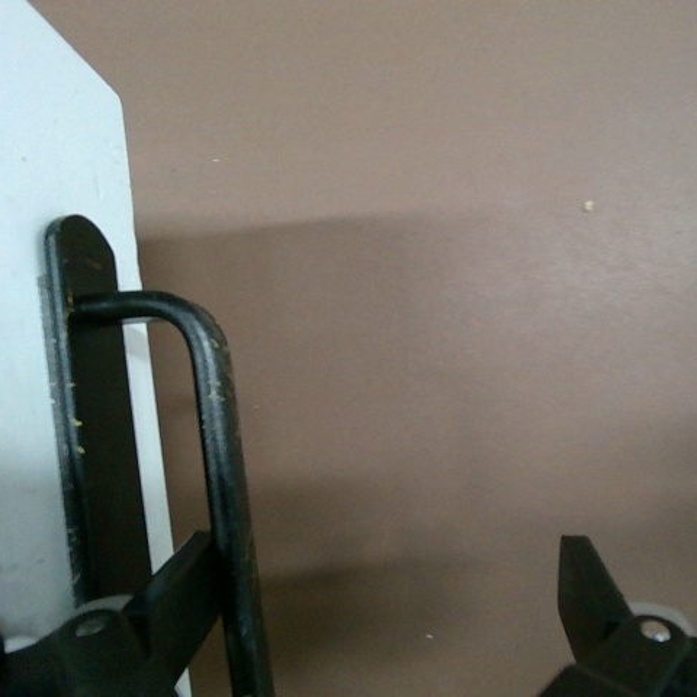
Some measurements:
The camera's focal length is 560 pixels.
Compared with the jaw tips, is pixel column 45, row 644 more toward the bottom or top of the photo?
bottom
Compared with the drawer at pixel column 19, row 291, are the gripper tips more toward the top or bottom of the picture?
bottom
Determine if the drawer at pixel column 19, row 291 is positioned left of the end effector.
yes
